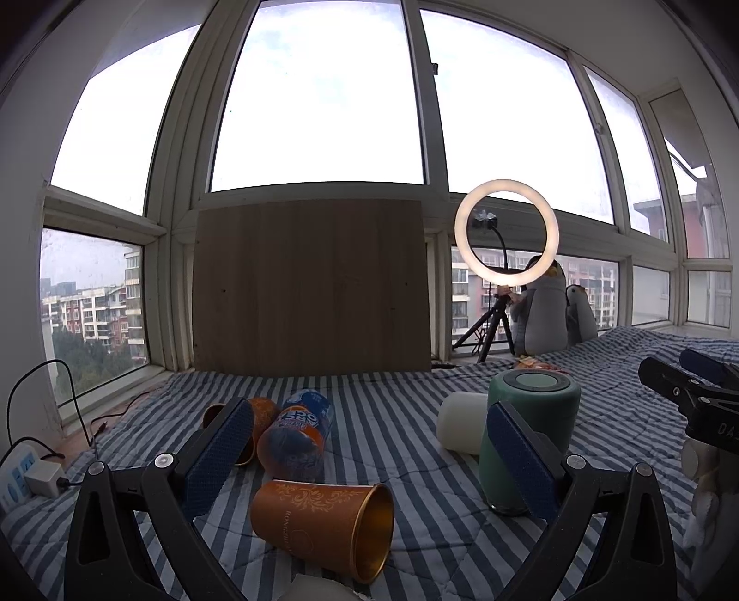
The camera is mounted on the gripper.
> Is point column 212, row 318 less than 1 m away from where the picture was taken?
yes
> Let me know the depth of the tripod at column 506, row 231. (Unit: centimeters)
It's about 67.3 cm away.
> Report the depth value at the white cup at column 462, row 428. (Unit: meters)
0.270 m, roughly.
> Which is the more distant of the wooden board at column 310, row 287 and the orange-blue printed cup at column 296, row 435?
The wooden board is the farther one.
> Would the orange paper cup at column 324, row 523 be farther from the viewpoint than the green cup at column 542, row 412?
no
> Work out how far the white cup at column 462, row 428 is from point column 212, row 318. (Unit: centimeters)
Estimated: 55.7 cm.
